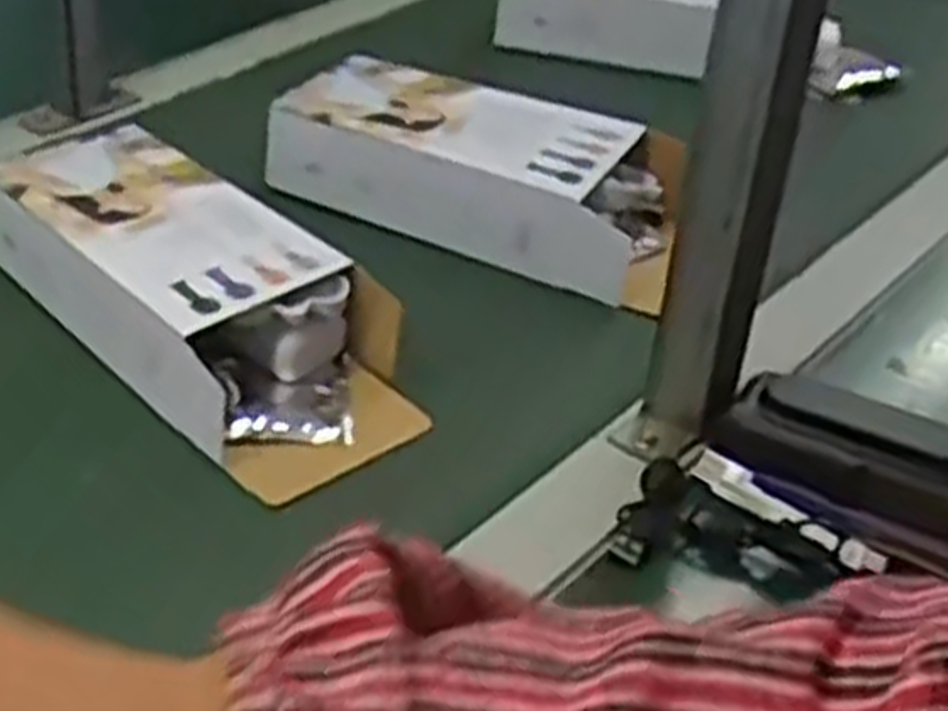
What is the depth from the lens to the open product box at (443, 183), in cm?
77.5
